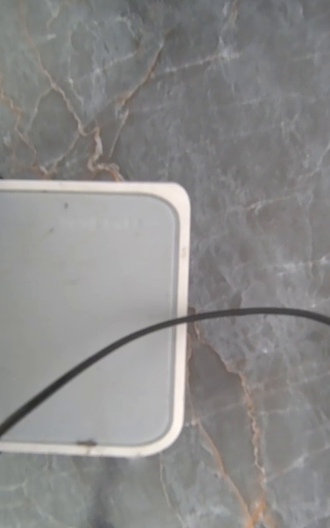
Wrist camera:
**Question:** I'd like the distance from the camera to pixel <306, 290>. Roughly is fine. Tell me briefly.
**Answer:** It's 10 cm away.

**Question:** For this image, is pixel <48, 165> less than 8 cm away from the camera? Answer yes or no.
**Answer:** no

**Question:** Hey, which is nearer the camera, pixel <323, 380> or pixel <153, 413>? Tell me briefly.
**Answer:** Pixel <153, 413>, I think.

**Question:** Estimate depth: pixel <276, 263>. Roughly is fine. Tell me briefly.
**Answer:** Looks like 10 cm.

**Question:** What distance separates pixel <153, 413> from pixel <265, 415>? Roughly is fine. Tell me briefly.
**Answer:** 4 cm or so.

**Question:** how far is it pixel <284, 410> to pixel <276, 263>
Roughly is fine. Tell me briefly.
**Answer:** Around 5 cm.

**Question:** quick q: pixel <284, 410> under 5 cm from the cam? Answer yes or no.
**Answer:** no

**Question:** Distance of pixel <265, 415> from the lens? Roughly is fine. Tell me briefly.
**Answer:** Around 9 cm.

